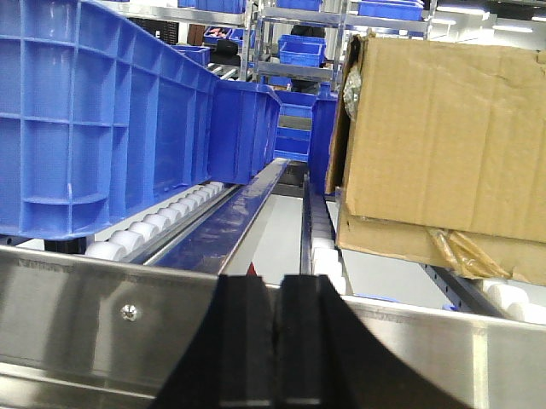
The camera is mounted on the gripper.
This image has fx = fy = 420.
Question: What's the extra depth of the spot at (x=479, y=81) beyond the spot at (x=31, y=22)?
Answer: 8.3 cm

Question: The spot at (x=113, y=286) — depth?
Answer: 23.0 cm

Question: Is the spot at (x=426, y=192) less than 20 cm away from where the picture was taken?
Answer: no

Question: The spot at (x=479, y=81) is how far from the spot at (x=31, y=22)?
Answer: 34.7 cm

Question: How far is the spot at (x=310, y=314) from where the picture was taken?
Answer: 9.5 cm

